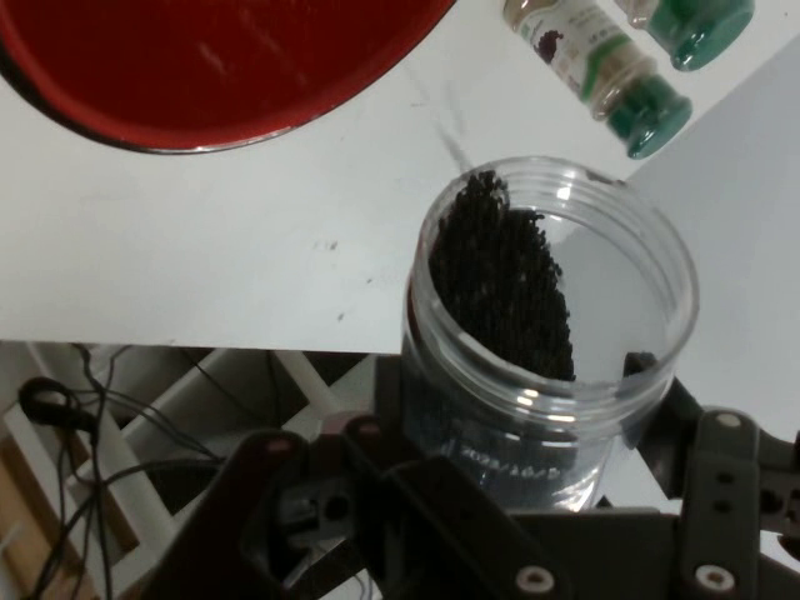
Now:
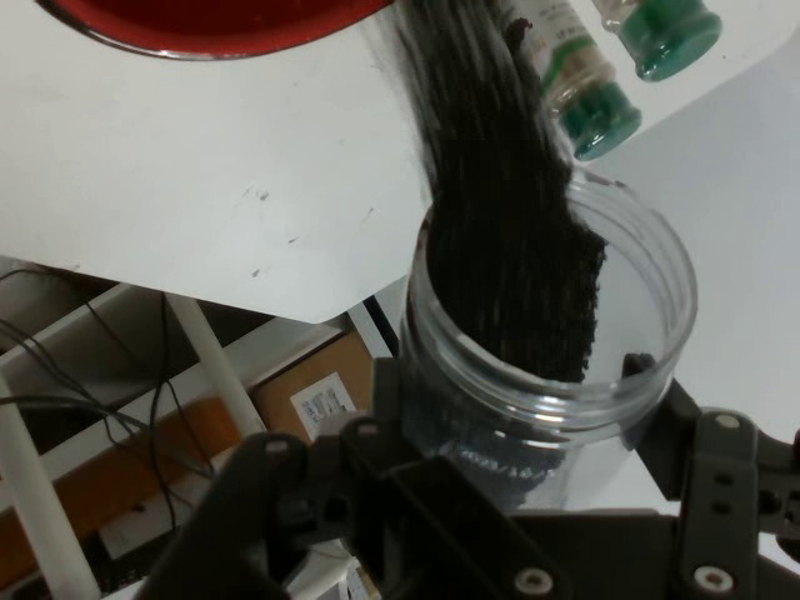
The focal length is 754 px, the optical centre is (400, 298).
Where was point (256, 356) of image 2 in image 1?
[361, 392]
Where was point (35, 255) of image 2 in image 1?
[128, 340]
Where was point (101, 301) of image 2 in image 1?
[209, 361]
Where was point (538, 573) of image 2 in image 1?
on the gripper
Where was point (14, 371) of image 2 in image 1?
[138, 440]
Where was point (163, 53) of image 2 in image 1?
[198, 149]
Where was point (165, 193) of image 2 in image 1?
[238, 261]
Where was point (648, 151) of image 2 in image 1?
[722, 124]
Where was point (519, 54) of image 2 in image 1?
[554, 65]
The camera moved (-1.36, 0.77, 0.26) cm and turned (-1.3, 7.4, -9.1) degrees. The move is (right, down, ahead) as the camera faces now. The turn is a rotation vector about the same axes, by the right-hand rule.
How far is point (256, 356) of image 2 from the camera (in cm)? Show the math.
Match in image 1: (361, 392)
Lens distortion: small
With the camera's turn undone = (361, 392) rotated by (1.3, -7.4, 9.1) degrees = (249, 361)
Shift in x = 249 - 256 = -7 px, too small to triangulate
Depth by eye ~ 126.9 cm
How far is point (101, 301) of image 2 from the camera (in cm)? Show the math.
Match in image 1: (209, 361)
Lens distortion: small
With the camera's turn undone = (209, 361) rotated by (1.3, -7.4, 9.1) degrees = (95, 306)
Shift in x = 95 - 101 = -6 px, too small to triangulate
Depth by eye ~ 134.2 cm
